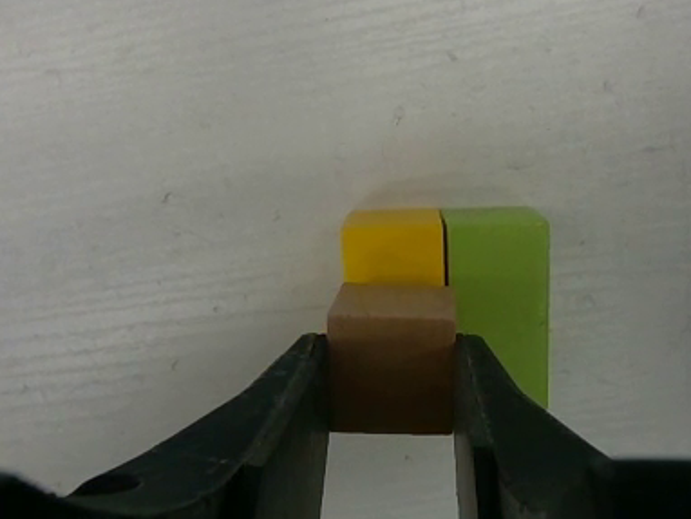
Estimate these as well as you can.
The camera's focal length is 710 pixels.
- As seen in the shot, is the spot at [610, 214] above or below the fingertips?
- above
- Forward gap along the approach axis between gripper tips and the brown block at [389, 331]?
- 0.5 cm
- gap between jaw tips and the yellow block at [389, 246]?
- 3.4 cm
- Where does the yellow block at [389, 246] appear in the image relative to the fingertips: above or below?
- above
